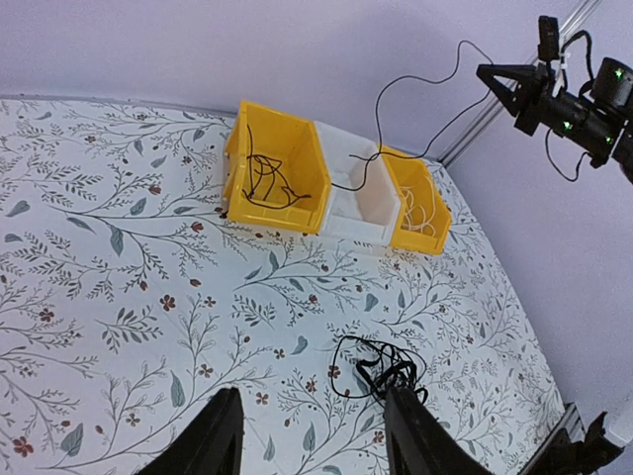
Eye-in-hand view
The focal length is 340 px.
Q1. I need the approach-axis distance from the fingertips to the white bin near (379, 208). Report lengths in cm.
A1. 41.1 cm.

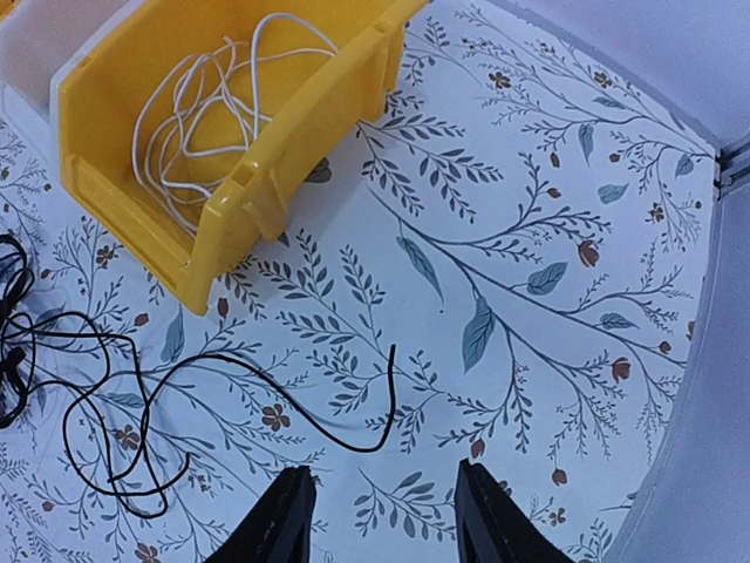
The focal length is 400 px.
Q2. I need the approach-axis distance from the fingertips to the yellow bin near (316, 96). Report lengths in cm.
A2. 9.5 cm.

